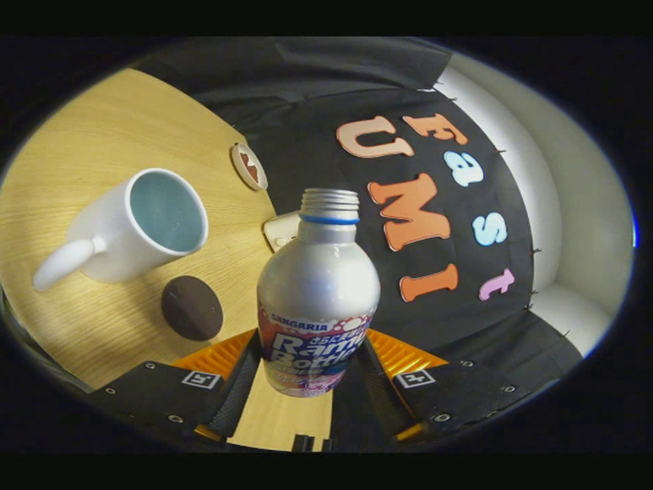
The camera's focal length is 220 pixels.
Is the width of the silver bottle larger than 0.04 meters?
A. No B. Yes
B. Yes
Which way, left or right, should the silver bottle be dragged across the image to reach the dark round coaster at (192, 307)?
A. right B. left
B. left
Would a person carrying the white cup over to the silver bottle have to move it toward the right or the left side of the photo?
A. left B. right
B. right
Picture-wise, does getting the white cup to the dark round coaster at (192, 307) require moving it down or up?
A. down B. up
A. down
